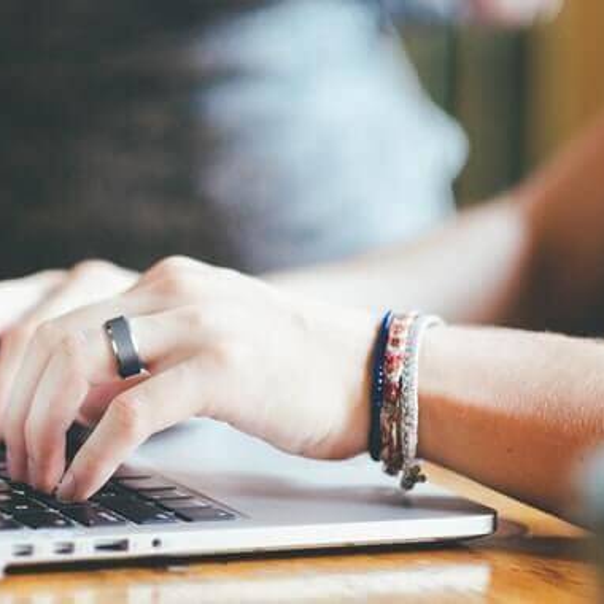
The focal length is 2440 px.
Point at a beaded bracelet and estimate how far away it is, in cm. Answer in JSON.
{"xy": [401, 394], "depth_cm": 93.6}
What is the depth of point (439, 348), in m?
0.95
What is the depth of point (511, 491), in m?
0.93
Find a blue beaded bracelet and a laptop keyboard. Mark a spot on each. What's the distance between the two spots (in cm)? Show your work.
Blue beaded bracelet: pixel (379, 385), depth ≈ 94.1 cm
Laptop keyboard: pixel (0, 499), depth ≈ 86.8 cm
Gap across the image ≈ 14.5 cm
Depth gap = 94.1 − 86.8 = 7.3 cm
Straight-line distance = √(gap across the image² + depth gap²) = √(14.5² + 7.3²) = 16.2 cm
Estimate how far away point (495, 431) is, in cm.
93.0
